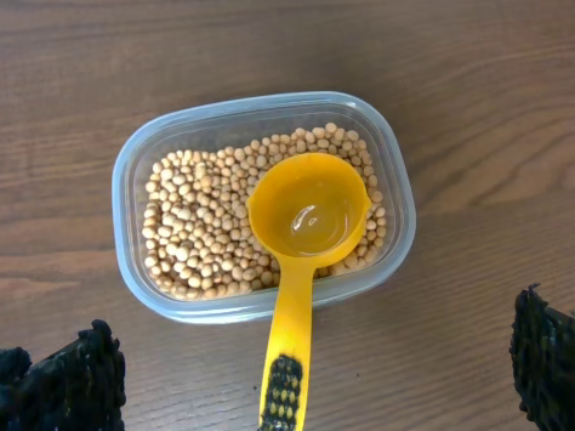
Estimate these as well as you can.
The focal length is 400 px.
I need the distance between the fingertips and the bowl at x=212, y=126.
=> 16.9 centimetres
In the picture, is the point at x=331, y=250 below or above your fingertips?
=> above
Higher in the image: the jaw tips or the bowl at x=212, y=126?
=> the bowl at x=212, y=126
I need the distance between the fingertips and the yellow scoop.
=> 14.7 centimetres
